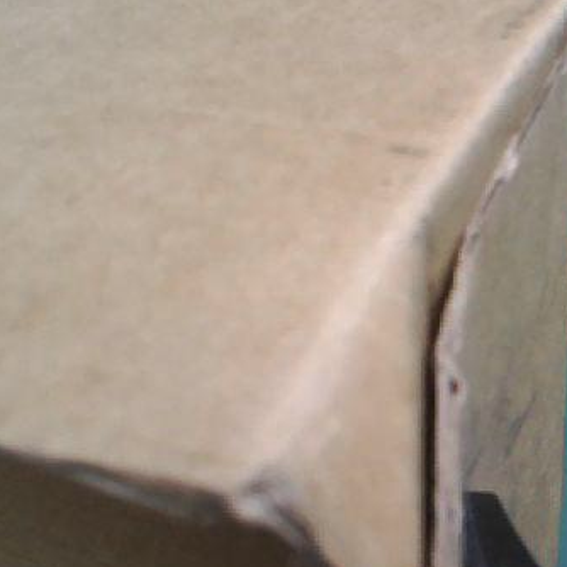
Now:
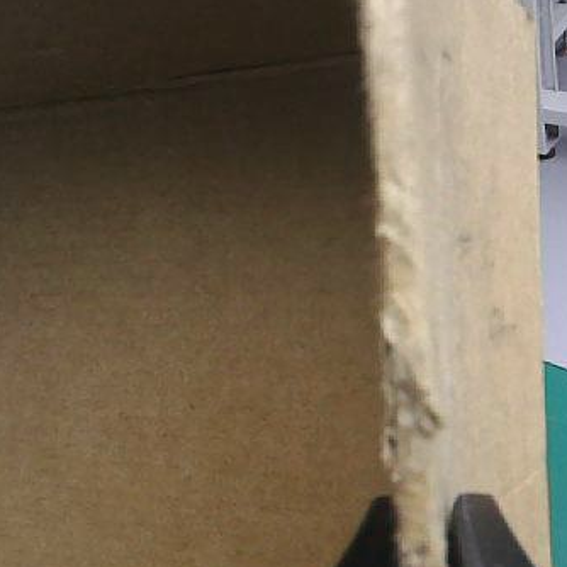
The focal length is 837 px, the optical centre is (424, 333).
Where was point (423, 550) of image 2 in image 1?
moved
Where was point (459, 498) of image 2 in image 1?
moved
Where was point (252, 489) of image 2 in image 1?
out of view
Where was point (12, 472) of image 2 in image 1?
out of view
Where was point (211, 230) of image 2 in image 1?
out of view
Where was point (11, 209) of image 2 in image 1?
out of view
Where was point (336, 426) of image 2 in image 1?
out of view
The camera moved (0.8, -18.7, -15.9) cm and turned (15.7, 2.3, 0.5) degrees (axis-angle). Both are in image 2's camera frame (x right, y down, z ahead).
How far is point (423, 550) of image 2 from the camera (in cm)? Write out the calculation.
In image 1: it moved, so can't triangulate
Depth by eye ≈ 9.5 cm
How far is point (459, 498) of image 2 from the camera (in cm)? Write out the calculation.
In image 1: it moved, so can't triangulate
Depth by eye ≈ 11.6 cm
